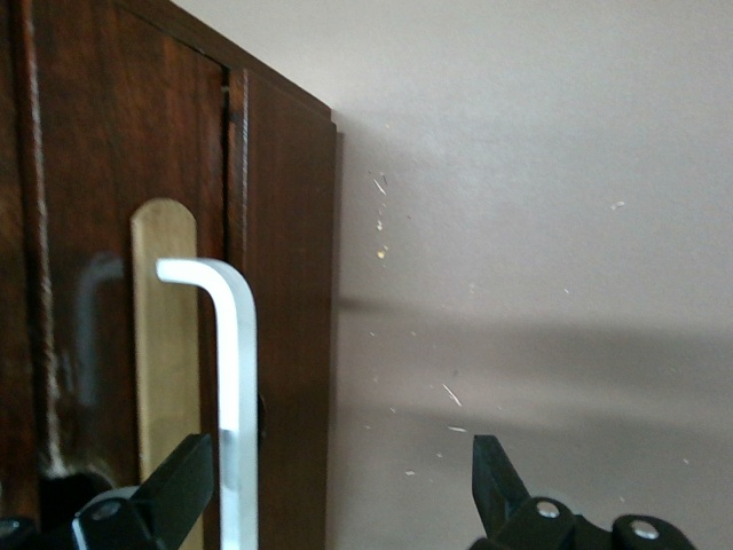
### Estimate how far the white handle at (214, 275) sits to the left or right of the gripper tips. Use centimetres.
4.1 centimetres left

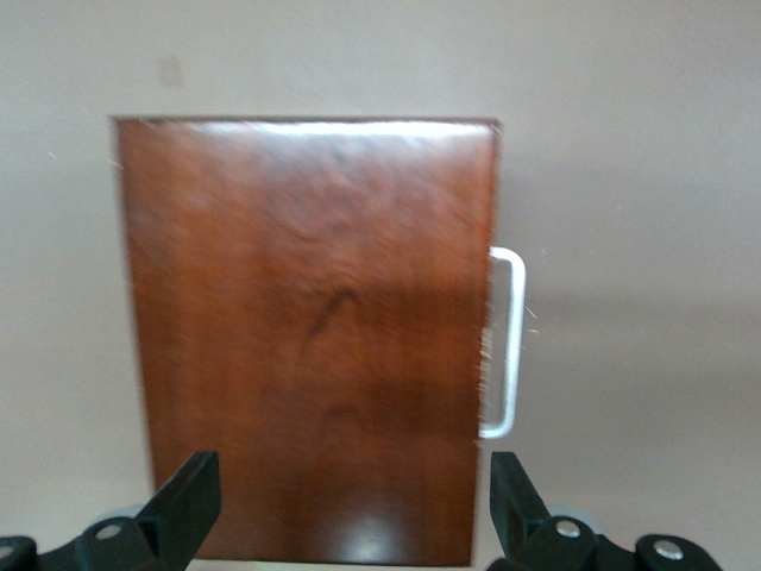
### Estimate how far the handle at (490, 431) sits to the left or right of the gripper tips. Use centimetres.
14.0 centimetres right

